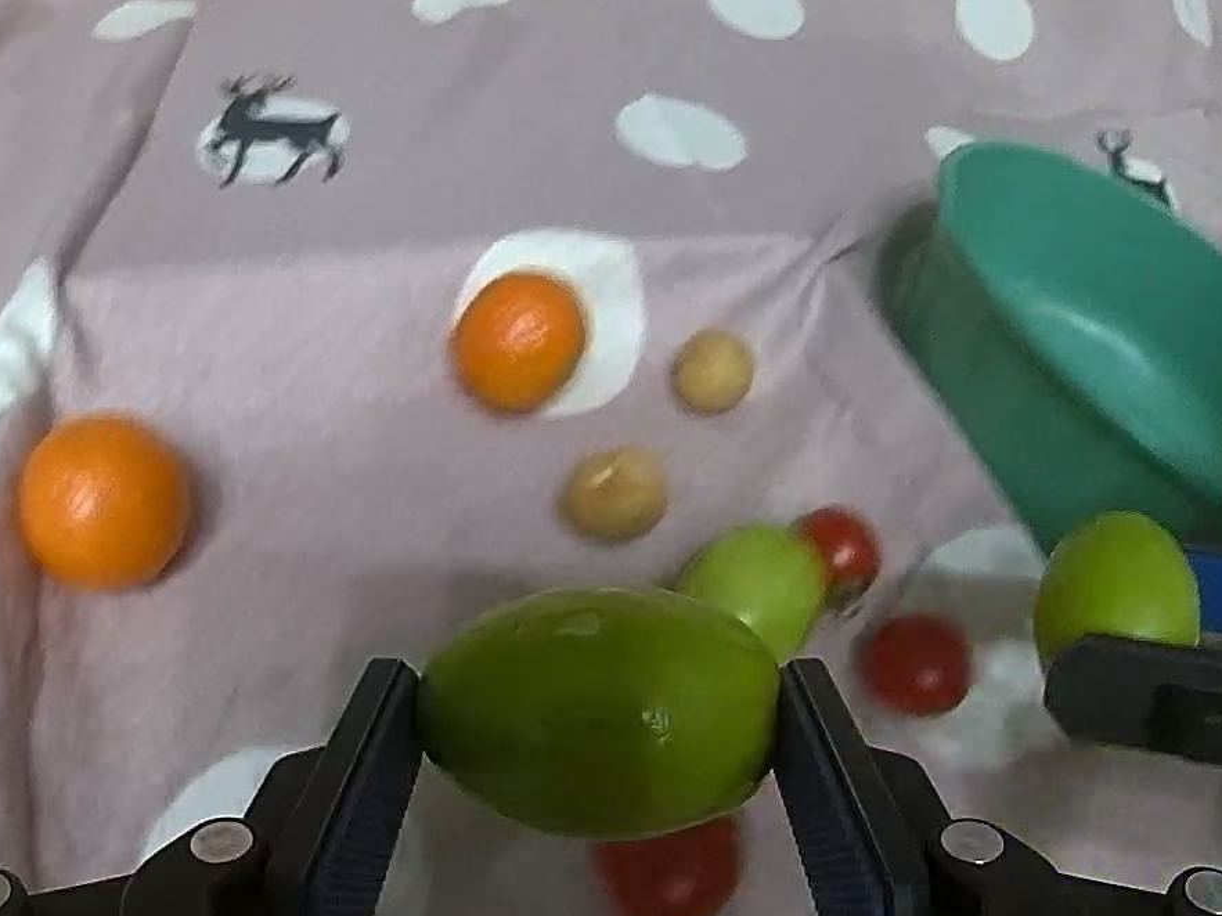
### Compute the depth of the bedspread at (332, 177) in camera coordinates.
About 0.327 meters

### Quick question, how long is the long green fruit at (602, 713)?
About 0.048 meters

